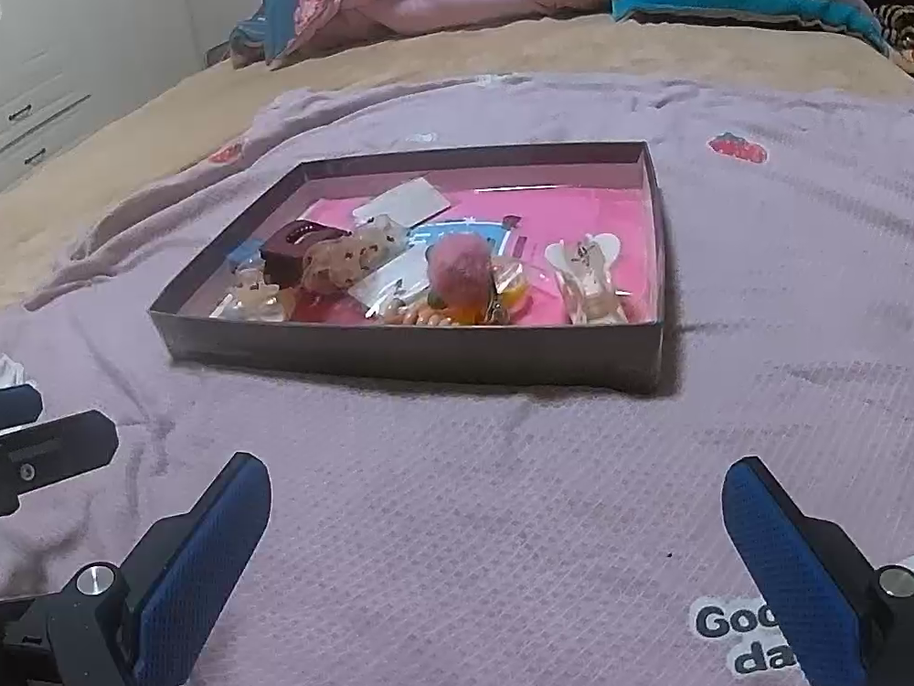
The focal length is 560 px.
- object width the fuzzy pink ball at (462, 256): 3.1 centimeters
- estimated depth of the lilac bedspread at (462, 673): 16.0 centimeters
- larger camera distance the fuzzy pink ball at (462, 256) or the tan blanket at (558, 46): the tan blanket
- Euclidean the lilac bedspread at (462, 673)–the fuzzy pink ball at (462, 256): 19.2 centimeters
